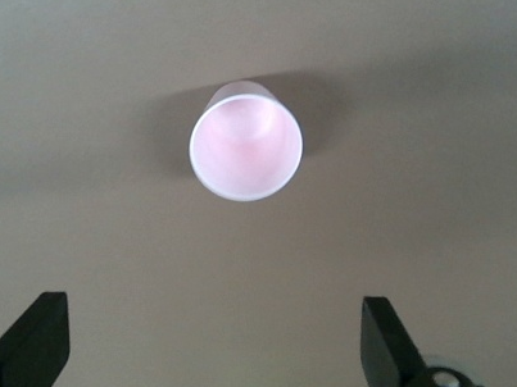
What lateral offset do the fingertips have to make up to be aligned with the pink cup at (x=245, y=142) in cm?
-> Right by 0.8 cm.
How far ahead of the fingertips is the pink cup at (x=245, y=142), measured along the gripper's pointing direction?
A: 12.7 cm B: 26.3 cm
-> B
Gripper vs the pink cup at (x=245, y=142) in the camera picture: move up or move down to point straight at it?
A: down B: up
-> B
